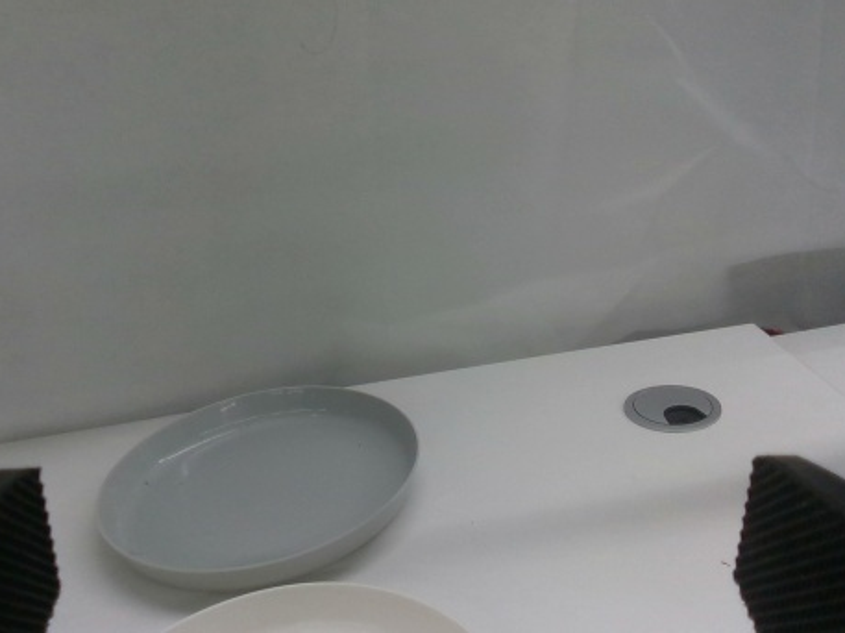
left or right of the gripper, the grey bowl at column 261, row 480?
Should be left.
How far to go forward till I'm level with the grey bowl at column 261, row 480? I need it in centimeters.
Roughly 33.6 cm ahead of the tips.
